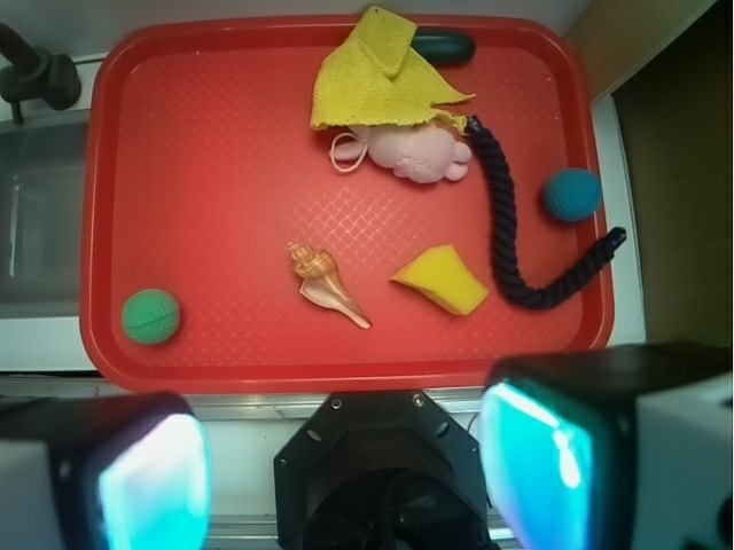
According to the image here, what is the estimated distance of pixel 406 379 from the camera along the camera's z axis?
0.914ft

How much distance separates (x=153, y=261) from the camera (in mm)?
294

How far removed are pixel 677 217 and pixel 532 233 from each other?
107 millimetres

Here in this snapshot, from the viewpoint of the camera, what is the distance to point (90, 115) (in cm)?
30.5

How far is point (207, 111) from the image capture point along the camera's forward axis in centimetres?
30.5

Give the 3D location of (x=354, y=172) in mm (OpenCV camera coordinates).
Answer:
(5, -87, 303)

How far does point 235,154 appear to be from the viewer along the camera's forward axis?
0.30 metres

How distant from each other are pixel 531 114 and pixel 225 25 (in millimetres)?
267

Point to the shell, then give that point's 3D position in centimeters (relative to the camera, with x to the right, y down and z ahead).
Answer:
(327, 283), at (-1.5, 0.2, 27.3)

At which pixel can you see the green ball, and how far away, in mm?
(153, 317), 260 mm

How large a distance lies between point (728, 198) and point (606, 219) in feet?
0.27

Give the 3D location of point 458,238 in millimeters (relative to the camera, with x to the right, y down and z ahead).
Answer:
(87, -33, 300)

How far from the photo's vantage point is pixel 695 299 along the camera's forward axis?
0.836ft

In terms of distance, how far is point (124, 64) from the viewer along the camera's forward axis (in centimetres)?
30.2

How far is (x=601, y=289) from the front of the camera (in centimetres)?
28.7

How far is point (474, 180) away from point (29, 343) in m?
0.39
